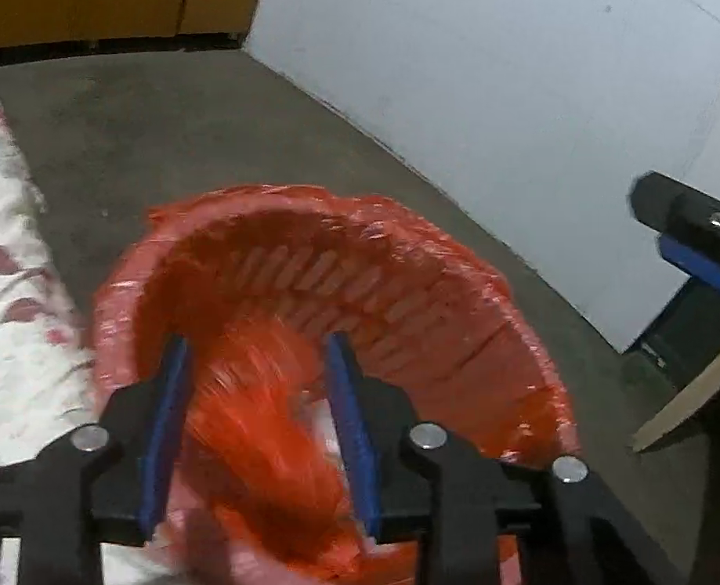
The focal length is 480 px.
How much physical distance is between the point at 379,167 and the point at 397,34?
0.463 m

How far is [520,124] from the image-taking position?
4.344ft

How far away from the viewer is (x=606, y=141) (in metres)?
1.175

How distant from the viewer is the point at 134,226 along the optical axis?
0.950 m

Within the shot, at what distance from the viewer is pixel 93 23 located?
131.5 cm

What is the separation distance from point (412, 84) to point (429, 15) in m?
0.247

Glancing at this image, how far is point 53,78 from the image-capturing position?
4.004 ft

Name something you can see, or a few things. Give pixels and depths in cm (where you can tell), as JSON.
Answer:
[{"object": "red basket", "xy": [419, 252], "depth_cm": 35.5}, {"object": "wooden plank", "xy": [693, 393]}, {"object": "blurred red plastic scrap", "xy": [262, 424]}]

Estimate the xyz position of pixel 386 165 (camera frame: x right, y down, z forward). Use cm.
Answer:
(9.6, -42.0, 157.8)

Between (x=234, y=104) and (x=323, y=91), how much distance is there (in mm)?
396

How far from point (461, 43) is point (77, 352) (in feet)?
4.816

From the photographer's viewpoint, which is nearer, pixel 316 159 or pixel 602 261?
pixel 602 261

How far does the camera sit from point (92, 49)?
56.86 inches

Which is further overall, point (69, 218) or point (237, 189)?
point (69, 218)

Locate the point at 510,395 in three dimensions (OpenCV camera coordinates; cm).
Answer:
(10.7, 7.3, 32.1)

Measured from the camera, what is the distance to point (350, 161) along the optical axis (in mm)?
1498

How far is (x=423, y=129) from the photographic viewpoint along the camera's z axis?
5.061 ft
